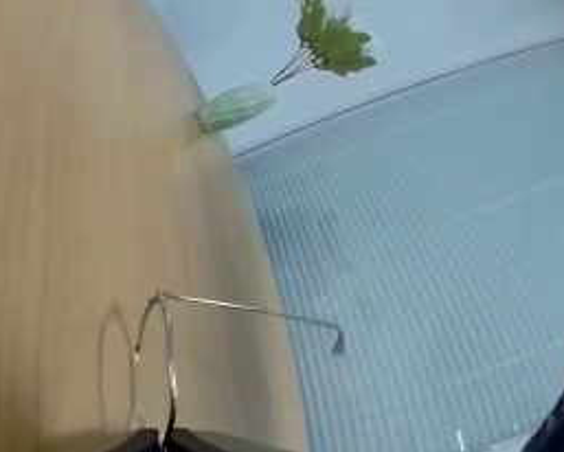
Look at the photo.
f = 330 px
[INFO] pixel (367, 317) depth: 808 millimetres
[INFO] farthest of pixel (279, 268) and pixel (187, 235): pixel (279, 268)
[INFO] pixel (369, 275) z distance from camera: 872 millimetres
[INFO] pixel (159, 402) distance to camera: 141 millimetres
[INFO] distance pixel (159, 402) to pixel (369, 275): 784 millimetres
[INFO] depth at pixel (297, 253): 959 millimetres
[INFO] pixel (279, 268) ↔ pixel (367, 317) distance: 270 millimetres
